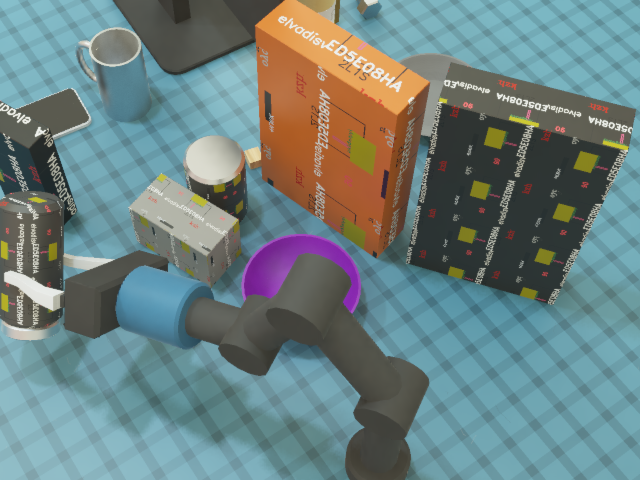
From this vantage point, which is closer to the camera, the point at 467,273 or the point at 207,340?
the point at 207,340

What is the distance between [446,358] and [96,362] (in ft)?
1.352

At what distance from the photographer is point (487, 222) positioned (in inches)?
43.11

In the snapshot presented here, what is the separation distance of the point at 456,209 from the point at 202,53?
49.0 centimetres

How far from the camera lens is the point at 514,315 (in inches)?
46.75

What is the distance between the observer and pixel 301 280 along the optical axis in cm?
81.1

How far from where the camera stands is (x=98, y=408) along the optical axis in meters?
1.111

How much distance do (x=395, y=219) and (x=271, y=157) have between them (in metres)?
0.175

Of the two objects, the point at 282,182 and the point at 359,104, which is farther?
the point at 282,182

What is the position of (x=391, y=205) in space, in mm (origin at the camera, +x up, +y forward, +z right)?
(41, 1144, 84)

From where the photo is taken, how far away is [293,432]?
110.2 cm

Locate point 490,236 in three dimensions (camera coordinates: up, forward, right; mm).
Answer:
(4, 1116, 195)

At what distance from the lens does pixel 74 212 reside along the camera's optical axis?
124.5 centimetres

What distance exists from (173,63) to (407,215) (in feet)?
1.320

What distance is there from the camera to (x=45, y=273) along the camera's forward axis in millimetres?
1040

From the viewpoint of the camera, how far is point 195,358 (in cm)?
114.7
